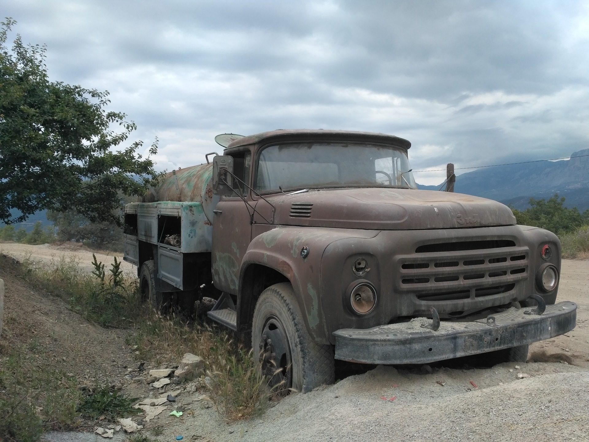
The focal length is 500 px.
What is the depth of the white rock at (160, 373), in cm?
486.3
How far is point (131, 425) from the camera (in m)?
3.748
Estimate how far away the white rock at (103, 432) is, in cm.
359.0
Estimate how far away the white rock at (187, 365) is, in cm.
482.0
